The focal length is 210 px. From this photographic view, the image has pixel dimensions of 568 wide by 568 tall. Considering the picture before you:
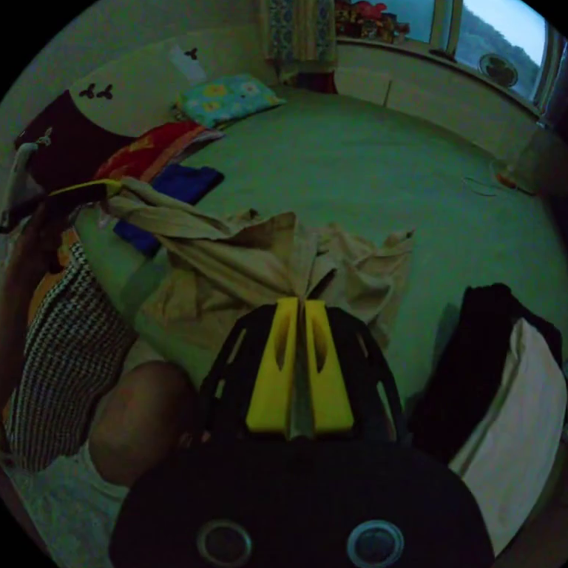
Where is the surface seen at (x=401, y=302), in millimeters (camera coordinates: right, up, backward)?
(274, -37, -433)

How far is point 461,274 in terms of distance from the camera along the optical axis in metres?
0.446

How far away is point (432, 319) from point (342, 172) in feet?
1.985

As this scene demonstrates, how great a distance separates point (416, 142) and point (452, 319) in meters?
1.076

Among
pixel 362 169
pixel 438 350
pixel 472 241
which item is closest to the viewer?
pixel 438 350

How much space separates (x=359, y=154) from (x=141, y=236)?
3.018ft

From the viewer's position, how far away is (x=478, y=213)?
1.868 feet

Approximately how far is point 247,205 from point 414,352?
0.634 meters

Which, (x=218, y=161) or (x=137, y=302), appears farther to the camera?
(x=218, y=161)

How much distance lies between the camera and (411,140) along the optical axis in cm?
89.2

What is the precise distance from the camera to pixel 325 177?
2.292 ft

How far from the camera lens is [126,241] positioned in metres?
0.710

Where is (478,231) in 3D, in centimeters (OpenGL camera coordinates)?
(67.5, 21.4, -52.2)

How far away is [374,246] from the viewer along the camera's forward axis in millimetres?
508

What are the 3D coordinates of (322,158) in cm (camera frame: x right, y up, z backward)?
(14.7, 52.4, -77.7)

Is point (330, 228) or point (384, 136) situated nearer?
point (330, 228)

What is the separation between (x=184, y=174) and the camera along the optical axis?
76.7 cm

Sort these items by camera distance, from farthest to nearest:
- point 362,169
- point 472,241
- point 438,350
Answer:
1. point 362,169
2. point 472,241
3. point 438,350

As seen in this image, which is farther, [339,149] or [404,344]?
[339,149]

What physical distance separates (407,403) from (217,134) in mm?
1450

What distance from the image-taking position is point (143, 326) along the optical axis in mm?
493

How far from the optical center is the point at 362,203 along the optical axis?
61.1cm

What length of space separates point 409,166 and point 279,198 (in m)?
0.609
